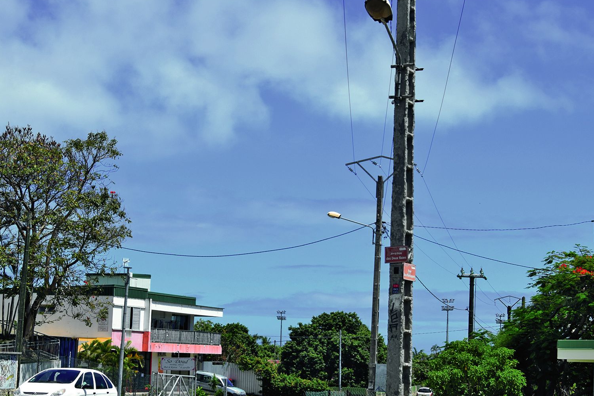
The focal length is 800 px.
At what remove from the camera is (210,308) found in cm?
6647

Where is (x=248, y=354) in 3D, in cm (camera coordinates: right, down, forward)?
(-415, 1335, 6830)

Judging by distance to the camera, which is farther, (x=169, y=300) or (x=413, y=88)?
(x=169, y=300)

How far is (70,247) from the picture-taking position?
4607 cm

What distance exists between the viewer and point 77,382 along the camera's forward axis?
2272 centimetres

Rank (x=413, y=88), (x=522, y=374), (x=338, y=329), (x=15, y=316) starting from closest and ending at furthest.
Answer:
(x=413, y=88) → (x=522, y=374) → (x=15, y=316) → (x=338, y=329)

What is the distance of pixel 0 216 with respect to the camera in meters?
46.3

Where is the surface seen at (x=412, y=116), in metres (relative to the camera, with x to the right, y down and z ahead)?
(2.57, -1.81, 17.83)

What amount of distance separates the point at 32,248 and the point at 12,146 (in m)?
5.90

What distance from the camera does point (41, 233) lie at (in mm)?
45971

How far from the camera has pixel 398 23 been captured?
59.6 ft

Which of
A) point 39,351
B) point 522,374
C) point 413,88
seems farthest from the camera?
point 39,351

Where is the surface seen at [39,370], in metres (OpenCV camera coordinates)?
(-12.98, 8.71, 41.03)

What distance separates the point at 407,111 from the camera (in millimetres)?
17702

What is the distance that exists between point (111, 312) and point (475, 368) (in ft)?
116

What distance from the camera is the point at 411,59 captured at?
18051mm

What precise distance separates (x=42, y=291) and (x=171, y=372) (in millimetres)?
15220

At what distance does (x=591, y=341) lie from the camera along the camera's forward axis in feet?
66.9

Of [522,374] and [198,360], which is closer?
[522,374]

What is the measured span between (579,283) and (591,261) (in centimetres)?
182

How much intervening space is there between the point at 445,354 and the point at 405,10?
11.6 meters

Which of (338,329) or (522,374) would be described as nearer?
(522,374)

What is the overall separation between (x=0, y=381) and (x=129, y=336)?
19011mm
